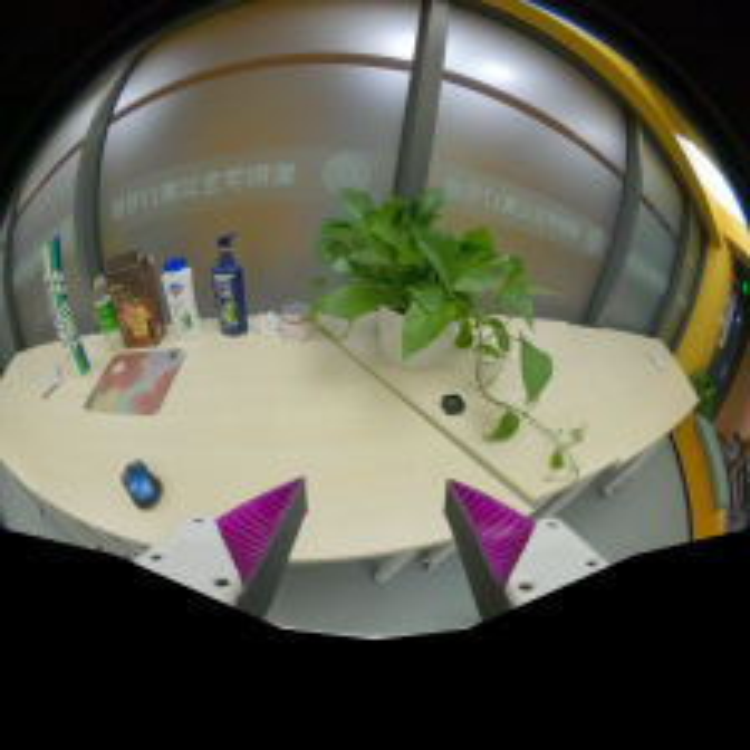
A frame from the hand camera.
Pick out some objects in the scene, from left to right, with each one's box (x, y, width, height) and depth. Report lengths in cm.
1. white bottle: [161, 258, 40, 84]; 51.8 cm
2. dark blue pump bottle: [211, 234, 37, 101]; 55.0 cm
3. small glass jar: [254, 311, 27, 27]; 65.3 cm
4. small glass jar: [278, 301, 33, 41]; 62.1 cm
5. green potted plant: [311, 191, 272, 284]; 42.7 cm
6. small black object: [442, 395, 23, 20]; 52.8 cm

